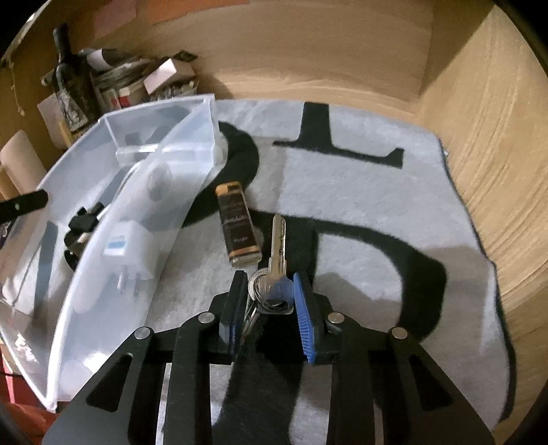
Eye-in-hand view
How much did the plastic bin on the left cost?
Can't tell from the photo
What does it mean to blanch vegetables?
Boil briefly, then chill in ice water
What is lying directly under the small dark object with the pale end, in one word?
Mat
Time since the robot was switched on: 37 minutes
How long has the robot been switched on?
37 minutes
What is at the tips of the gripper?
A small object with a thin, stick-like end
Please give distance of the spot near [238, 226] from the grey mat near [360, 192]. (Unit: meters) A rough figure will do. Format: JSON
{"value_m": 0.12}
